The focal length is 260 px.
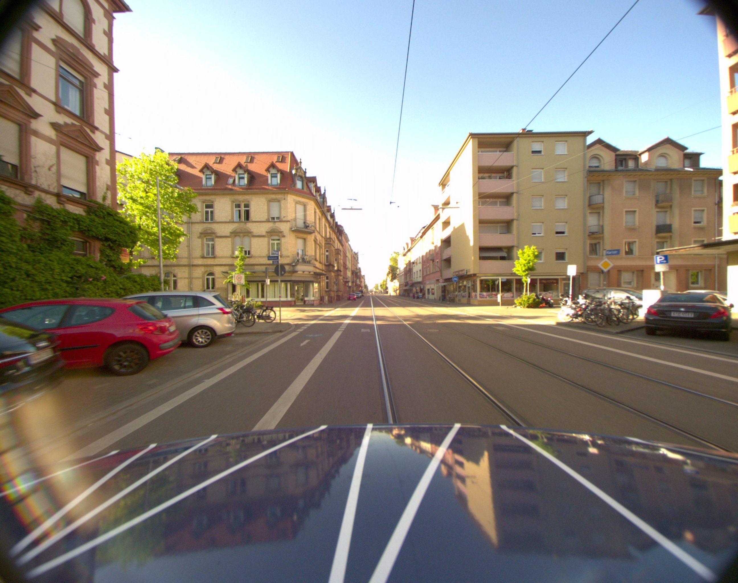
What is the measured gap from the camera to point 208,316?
7.57 meters

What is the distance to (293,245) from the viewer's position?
1097 inches

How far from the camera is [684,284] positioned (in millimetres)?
27506

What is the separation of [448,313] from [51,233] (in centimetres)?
2065

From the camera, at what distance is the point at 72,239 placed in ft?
36.1

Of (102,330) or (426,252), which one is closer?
(102,330)

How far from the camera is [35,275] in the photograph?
7760 millimetres

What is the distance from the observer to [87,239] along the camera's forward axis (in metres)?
11.5

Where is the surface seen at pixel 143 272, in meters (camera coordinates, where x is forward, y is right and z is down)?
(27.50, -24.06, -2.38)

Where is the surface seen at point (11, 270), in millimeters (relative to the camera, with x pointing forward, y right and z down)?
(7202, -9985, -662)

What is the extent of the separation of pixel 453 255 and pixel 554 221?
36.1 ft

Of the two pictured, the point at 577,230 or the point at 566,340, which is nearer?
the point at 566,340

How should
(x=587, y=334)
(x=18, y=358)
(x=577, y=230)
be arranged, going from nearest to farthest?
(x=18, y=358) → (x=587, y=334) → (x=577, y=230)

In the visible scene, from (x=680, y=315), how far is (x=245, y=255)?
3100 centimetres

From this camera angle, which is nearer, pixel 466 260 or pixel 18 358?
pixel 18 358

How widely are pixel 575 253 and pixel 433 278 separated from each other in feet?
74.2

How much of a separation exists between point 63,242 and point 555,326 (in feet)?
68.9

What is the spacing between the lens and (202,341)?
294 inches

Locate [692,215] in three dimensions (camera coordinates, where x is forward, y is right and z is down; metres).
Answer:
(27.25, 33.86, -8.28)

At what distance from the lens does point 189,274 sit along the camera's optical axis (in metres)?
27.5

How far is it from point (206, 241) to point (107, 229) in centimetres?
1731

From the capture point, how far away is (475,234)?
26.6 meters

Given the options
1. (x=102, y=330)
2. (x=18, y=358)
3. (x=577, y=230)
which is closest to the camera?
(x=18, y=358)
